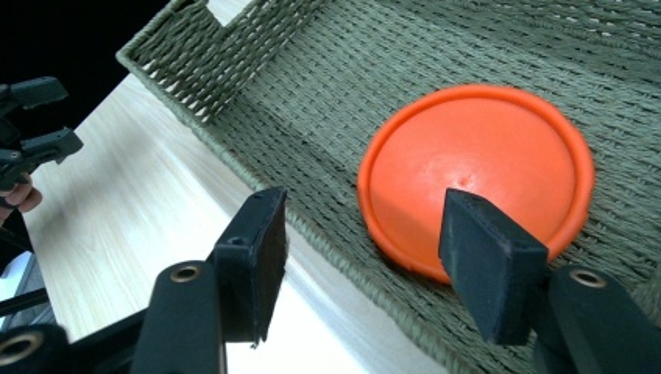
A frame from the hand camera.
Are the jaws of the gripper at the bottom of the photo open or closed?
The gripper's jaws are open.
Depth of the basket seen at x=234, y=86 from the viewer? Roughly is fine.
Depth: 38 cm.
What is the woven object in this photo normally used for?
Holding or carrying things
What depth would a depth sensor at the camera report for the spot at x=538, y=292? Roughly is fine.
7 cm.
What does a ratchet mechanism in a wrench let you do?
It lets you keep turning a fastener in one direction without taking the wrench off to reposition it.
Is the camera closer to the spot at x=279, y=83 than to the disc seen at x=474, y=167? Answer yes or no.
no
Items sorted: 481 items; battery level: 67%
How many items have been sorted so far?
481 items have been sorted so far.
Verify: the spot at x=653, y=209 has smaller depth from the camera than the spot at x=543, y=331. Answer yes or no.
no
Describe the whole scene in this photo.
A gripper with two dark jaws reaches over the edge of a grey-green woven basket with a round orange object lying inside. The basket sits on a pale, wood-grained surface. At the left edge, part of another dark gripper-like device and some fingertips can be seen against a dark background.
